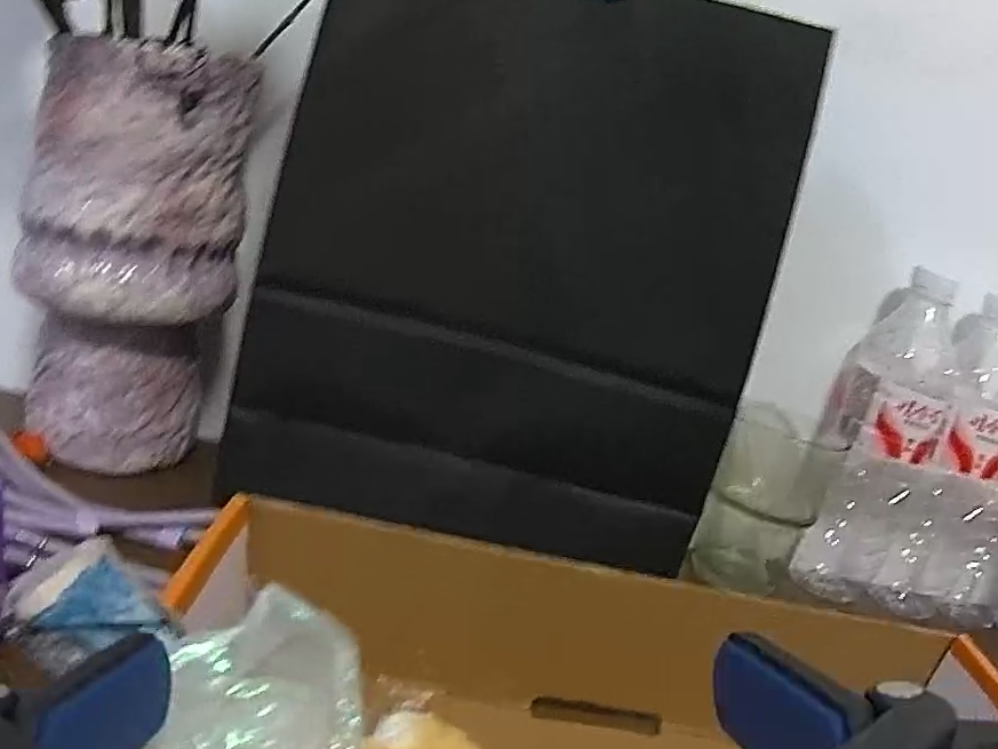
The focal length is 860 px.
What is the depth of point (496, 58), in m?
0.389
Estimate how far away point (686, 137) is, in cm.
39.1
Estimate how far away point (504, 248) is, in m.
0.411
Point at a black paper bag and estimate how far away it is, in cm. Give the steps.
Pixel: (539, 192)
Opposite edges: (277, 195), (762, 320)
Apparent size = √((762 − 277)² + (320 − 195)²) = 501 px
Actual size ≈ 24.9 cm
Depth = focal length × actual size / apparent size = 860 × 24.9 / 501 = 42.7 cm
